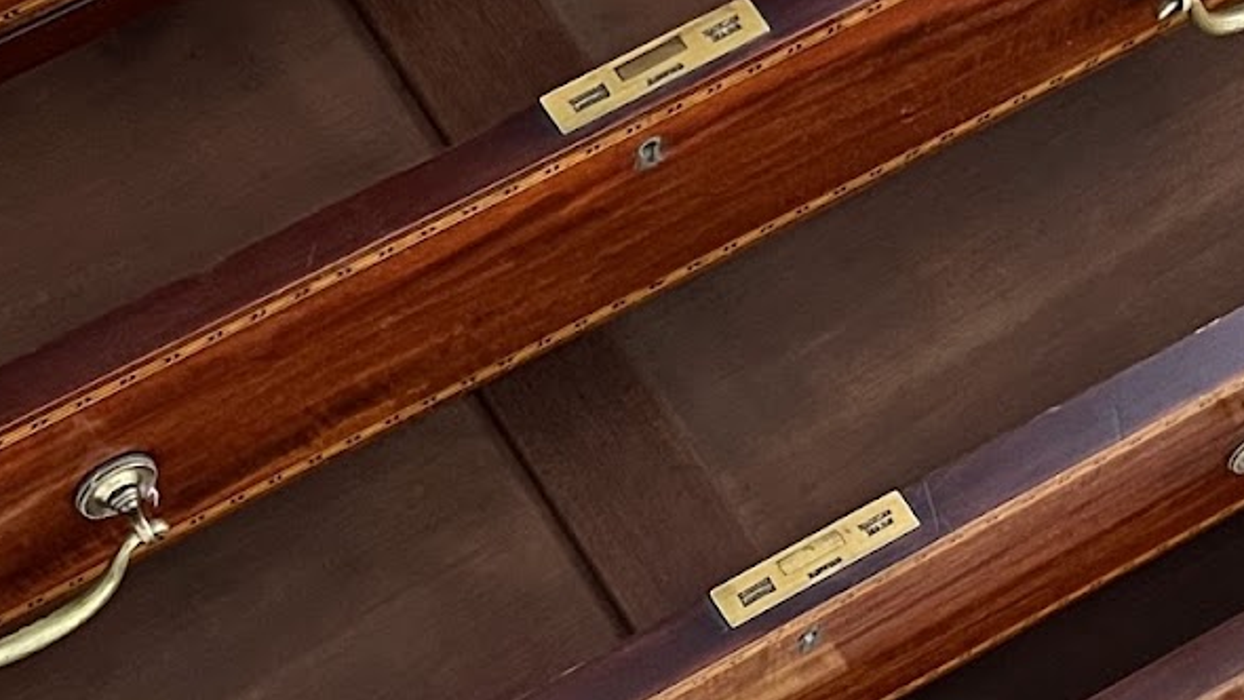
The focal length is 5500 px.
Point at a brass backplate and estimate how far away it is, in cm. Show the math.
Location: (656, 64)
Edge pixels: (551, 117), (764, 13)
Apparent size = √((764 − 551)² + (117 − 13)²) = 237 px
True size ≈ 7.7 cm
Distance = focal length × true size / apparent size = 5500 × 7.7 / 237 = 178.7 cm
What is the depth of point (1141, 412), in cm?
187.2
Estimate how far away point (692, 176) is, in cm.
184.8
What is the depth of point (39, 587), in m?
1.826
